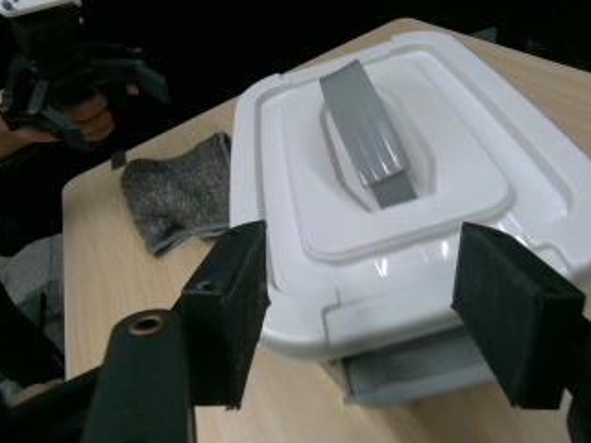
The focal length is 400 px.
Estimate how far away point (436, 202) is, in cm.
18.4
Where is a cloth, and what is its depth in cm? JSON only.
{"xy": [174, 189], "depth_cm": 41.6}
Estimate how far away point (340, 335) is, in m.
0.152
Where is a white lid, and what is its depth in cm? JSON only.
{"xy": [362, 257], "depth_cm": 17.5}
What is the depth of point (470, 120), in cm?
22.6
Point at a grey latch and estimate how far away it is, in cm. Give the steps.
Pixel: (370, 139)
Endpoints: (346, 147), (393, 125)
Span in the image = √((393 − 346)² + (147 − 125)²) = 52 px
True span ≈ 2.5 cm
Depth = focal length × true span / span in the image = 400 × 2.5 / 52 = 19.2 cm
